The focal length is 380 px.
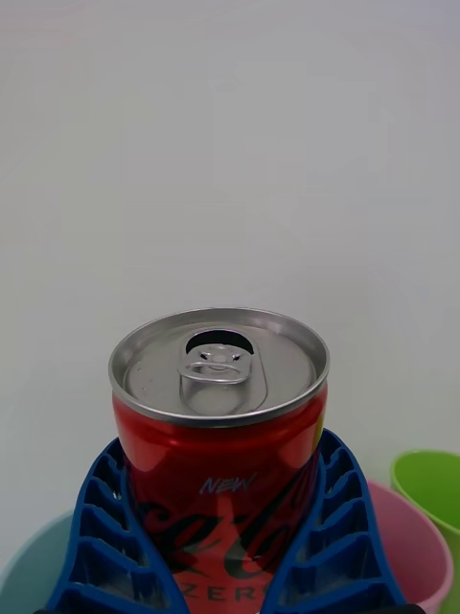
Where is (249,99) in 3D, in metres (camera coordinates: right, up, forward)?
(0.024, 0.243, 0.434)

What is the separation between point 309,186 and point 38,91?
312 mm

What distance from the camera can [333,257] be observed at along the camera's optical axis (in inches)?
17.93

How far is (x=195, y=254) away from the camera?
1.395ft

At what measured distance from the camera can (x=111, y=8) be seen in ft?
1.323

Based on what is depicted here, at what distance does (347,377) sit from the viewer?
47.4 centimetres

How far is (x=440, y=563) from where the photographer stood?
0.291 m

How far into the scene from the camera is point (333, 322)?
0.460 meters

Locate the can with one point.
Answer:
(219, 451)

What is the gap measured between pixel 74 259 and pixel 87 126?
14.4cm

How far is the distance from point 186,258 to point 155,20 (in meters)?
0.264

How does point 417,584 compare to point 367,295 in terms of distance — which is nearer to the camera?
point 417,584

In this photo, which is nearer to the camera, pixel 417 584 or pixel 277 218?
pixel 417 584

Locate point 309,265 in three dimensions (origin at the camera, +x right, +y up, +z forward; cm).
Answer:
(9.6, 5.2, 44.9)

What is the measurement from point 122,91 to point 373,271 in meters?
0.358

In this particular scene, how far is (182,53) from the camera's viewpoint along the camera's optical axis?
0.418 metres

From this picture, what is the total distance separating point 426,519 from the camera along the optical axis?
1.081 feet

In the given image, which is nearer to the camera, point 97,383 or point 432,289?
point 97,383
